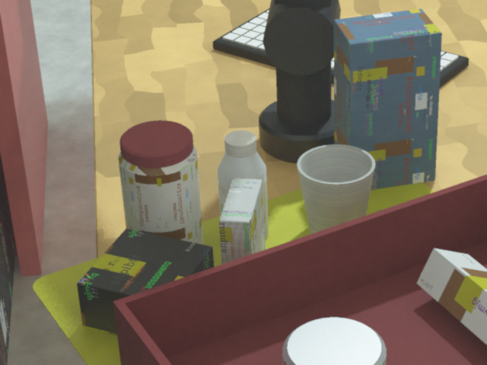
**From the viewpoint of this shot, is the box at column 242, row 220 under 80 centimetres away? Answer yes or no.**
no

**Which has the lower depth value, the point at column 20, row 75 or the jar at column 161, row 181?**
That's the jar at column 161, row 181.

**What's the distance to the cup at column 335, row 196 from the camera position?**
It's 115.4 centimetres away.

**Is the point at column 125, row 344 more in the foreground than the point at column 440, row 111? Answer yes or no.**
yes

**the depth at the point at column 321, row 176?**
Somewhere near 121.5 centimetres.

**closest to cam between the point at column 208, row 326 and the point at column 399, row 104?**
The point at column 208, row 326 is closer.

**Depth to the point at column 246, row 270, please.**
Roughly 105.2 centimetres.

